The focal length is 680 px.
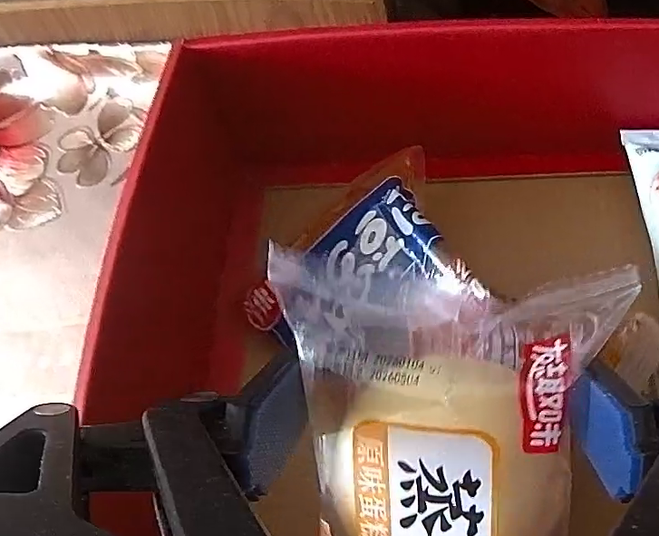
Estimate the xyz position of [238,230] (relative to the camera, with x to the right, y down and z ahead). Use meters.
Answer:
(-0.033, -0.013, 0.242)

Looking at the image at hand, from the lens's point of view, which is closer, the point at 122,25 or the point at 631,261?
the point at 631,261

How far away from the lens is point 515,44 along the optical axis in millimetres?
199

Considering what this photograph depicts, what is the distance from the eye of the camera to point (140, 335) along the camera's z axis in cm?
17.8

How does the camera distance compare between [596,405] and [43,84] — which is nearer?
[596,405]

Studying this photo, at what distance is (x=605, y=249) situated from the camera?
22.2 cm

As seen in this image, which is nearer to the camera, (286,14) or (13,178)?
(286,14)

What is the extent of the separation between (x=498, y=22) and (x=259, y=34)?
0.076 meters

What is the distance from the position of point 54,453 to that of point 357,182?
0.178 m

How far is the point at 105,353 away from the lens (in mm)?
162

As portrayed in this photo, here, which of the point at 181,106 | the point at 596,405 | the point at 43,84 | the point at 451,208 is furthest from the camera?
the point at 43,84

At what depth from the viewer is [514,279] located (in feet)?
0.731

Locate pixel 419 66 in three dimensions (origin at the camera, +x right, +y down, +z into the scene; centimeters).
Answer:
(2.8, -6.5, 21.0)

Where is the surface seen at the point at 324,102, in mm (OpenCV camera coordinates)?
(-2, -56, 226)

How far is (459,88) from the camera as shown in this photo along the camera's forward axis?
0.216 m

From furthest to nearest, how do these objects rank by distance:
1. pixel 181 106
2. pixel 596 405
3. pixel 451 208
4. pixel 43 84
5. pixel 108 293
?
pixel 43 84
pixel 451 208
pixel 181 106
pixel 108 293
pixel 596 405

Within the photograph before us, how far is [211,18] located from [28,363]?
15.4 cm

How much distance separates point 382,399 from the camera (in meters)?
0.135

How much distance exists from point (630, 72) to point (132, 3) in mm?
203

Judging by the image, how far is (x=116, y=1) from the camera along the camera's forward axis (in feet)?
0.884

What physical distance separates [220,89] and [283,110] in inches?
0.91

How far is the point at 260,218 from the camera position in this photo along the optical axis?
251 mm

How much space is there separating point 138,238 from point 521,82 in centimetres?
13.1
